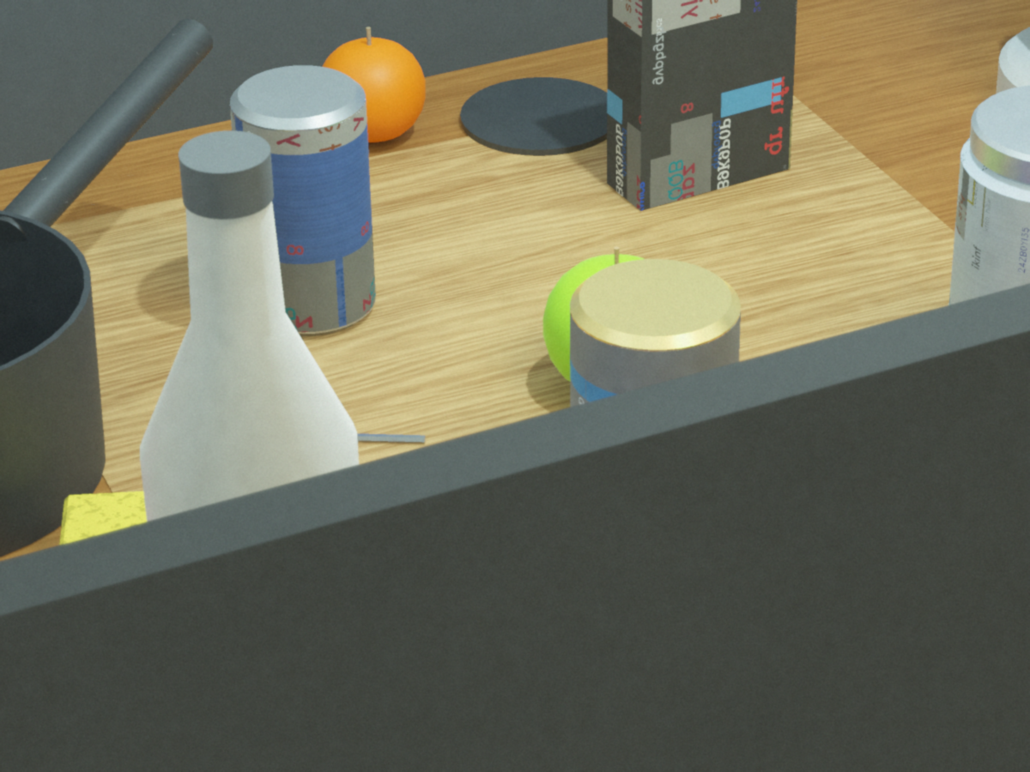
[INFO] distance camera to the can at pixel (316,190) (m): 1.33
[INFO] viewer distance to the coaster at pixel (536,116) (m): 1.57
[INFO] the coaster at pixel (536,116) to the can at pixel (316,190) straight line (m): 0.27
